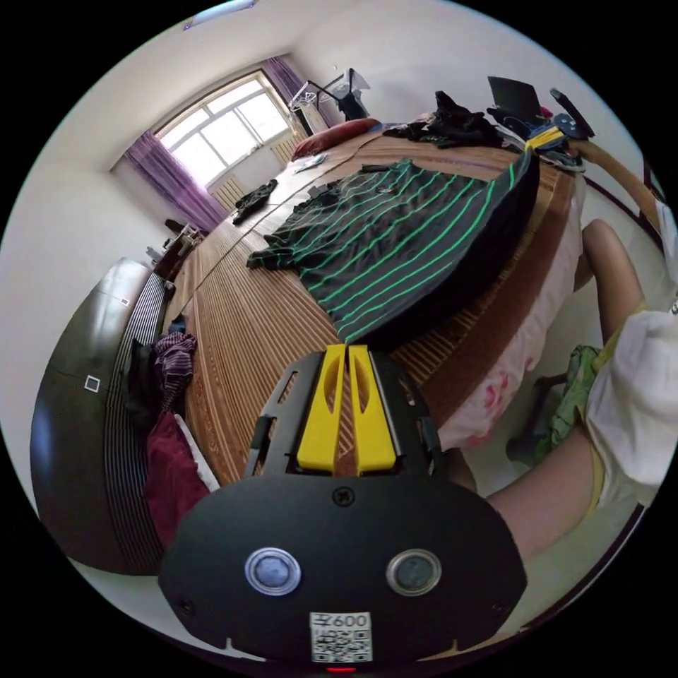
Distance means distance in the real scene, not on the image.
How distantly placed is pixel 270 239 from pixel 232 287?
274 mm

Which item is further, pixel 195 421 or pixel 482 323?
pixel 195 421

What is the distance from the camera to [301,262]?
62.0cm

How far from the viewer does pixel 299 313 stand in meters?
0.55

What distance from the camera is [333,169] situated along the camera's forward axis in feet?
3.36

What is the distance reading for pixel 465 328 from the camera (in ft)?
1.10

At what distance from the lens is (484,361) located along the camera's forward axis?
31.1cm

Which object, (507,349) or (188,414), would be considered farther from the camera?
(188,414)

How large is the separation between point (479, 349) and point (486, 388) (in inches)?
2.85

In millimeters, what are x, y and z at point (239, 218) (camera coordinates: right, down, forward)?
(-821, -1017, 1283)

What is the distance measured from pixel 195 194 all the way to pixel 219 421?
17.099 ft

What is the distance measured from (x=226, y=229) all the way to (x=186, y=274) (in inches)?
21.54

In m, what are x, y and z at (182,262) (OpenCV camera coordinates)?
(-1.975, -1.035, 1.868)

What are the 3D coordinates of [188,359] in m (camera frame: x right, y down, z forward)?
(-0.651, 0.052, 0.695)

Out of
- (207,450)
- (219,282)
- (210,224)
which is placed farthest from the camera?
(210,224)

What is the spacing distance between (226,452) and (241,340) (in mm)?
352

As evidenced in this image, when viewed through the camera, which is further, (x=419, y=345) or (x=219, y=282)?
(x=219, y=282)

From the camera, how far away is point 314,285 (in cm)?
55.6

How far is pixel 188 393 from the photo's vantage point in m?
0.64

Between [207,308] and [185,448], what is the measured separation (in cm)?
67.5

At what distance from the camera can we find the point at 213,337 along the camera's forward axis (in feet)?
2.31

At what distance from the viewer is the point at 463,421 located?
311 millimetres

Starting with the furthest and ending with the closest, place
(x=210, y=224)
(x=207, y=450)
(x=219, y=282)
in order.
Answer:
1. (x=210, y=224)
2. (x=219, y=282)
3. (x=207, y=450)
